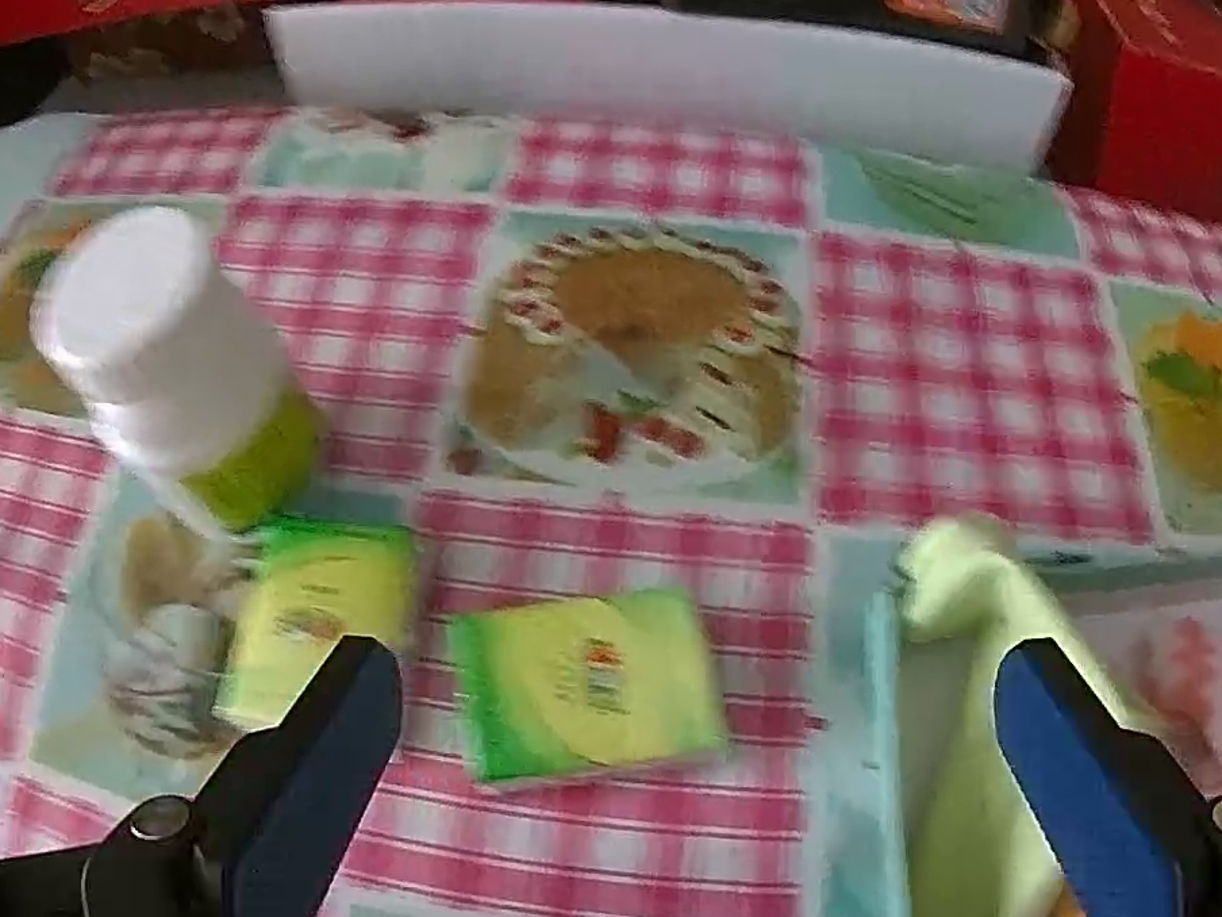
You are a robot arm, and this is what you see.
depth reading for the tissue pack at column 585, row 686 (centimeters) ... 19.8
